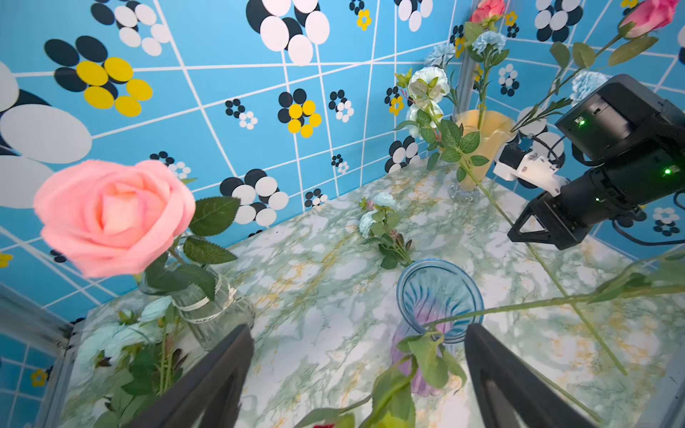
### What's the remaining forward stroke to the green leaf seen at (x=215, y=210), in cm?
Looks like 11.4 centimeters.

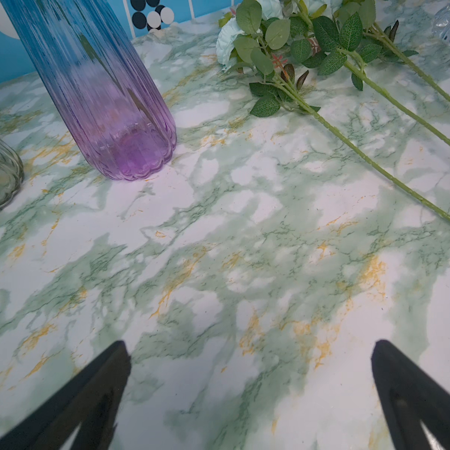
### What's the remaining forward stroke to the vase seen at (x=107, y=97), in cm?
Looks like 19.5 centimeters.

